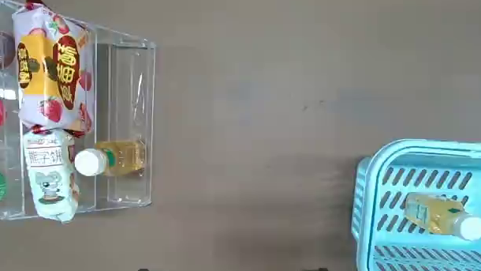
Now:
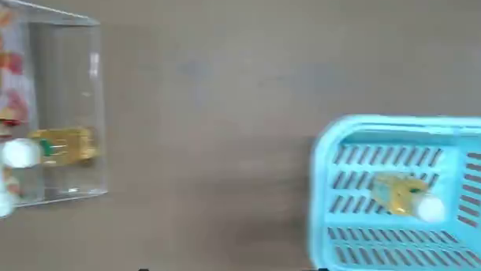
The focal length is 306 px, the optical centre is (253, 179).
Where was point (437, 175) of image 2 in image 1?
[467, 197]
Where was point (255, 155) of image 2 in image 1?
[295, 172]
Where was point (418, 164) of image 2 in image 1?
[449, 187]
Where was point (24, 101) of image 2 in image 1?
[89, 114]
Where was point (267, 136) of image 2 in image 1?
[308, 155]
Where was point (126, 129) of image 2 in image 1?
[175, 144]
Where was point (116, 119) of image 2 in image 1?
[166, 134]
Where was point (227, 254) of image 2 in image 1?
[263, 267]
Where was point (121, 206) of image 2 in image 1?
[164, 217]
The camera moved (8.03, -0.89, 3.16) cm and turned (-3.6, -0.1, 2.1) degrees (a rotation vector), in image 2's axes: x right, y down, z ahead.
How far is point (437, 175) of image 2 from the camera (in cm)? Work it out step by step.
Same point in image 1: (467, 197)
Lens distortion: small
Corrected for the turn = (467, 197) rotated by (3.6, 0.1, -2.1) degrees = (468, 170)
Disparity in x = 468 − 437 = 31 px
Pixels from centre = 468 − 253 = 215 px
Depth = (focal length × move right − pixels from centre × move ahead) ÷ disparity = (306 × 8.03 − 215 × 3.16) ÷ 31 = (2457.18 − 679.4) ÷ 31 = 1777.78 ÷ 31 = 57.3 cm
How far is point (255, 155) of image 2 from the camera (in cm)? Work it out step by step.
Same point in image 1: (295, 172)
Lens distortion: small
Corrected for the turn = (295, 172) rotated by (3.6, 0.1, -2.1) degrees = (295, 151)
Disparity in x = 295 − 255 = 40 px
Pixels from centre = 295 − 253 = 42 px
Depth = (focal length × move right − pixels from centre × move ahead) ÷ disparity = (306 × 8.03 − 42 × 3.16) ÷ 40 = (2457.18 − 132.72) ÷ 40 = 2324.46 ÷ 40 = 58.1 cm
